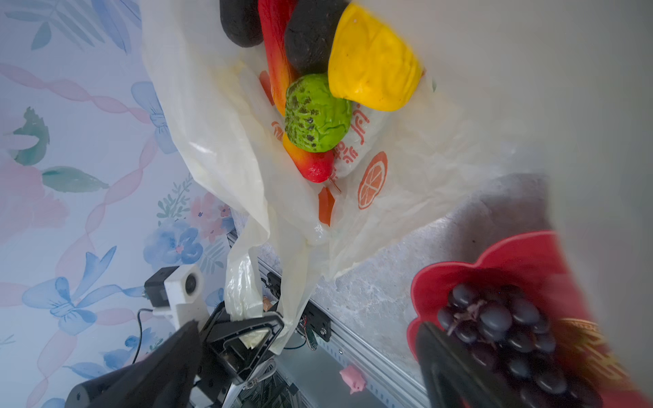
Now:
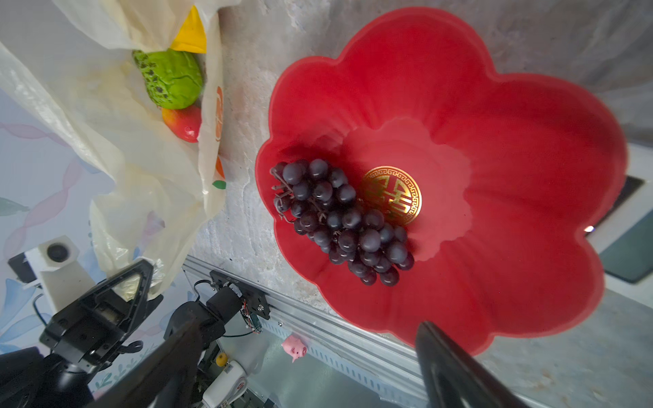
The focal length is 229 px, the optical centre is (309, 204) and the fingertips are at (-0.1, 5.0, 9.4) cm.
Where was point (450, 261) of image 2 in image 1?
out of view
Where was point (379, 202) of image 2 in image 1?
[571, 349]
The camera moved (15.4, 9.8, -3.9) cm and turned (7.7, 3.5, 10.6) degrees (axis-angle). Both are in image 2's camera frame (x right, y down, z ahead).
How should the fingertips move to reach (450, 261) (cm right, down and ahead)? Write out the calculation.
Match in image 1: out of view, so can't triangulate
Depth ≈ 20.3 cm
Right of the camera ≈ 12.6 cm
Down from the camera ≈ 4.8 cm
From the fingertips = (right, down, depth) - fingertips = (12.6, 4.8, 20.3) - (-0.1, 5.0, 9.4) = (12.7, -0.2, 10.9) cm
Would closing now pinch that exact spot? no
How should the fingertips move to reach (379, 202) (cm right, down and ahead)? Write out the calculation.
Match in image 1: (571, 349)
Lens distortion: small
Corrected for the turn = (571, 349) rotated by (-7.7, -3.5, -10.6) degrees = (584, 331)
Shift in x = 584 - 379 = 205 px
Pixels from centre = 584 - 309 = 275 px
Depth = (focal length * move right - pixels from centre * move ahead) / shift = (229 * 15.4 - 275 * (-3.9)) / 205 = (3526.6 - (-1072.5)) / 205 = 4599.1 / 205 = 22.4 cm
Right of the camera = (x - centre x) * depth / focal length = (379 - 309) * 22.4 / 229 = 6.8 cm
Down from the camera = (y - centre y) * depth / focal length = (202 - 204) * 22.4 / 229 = -0.2 cm
From the fingertips = (right, down, depth) - fingertips = (6.8, -0.2, 22.4) - (-0.1, 5.0, 9.4) = (6.9, -5.2, 13.0) cm
Would closing now pinch that exact spot? no
